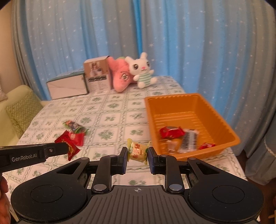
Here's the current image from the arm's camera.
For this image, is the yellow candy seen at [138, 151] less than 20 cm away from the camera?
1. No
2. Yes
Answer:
2. Yes
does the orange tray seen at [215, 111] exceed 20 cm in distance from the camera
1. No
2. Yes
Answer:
2. Yes
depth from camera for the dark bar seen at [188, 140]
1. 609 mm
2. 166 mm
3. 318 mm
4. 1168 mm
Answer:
3. 318 mm
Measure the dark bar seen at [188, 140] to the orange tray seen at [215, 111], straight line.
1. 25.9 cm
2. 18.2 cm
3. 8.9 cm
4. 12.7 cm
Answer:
4. 12.7 cm
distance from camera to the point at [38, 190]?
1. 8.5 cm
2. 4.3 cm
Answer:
2. 4.3 cm
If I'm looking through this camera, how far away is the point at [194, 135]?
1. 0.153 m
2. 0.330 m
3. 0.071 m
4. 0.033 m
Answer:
2. 0.330 m
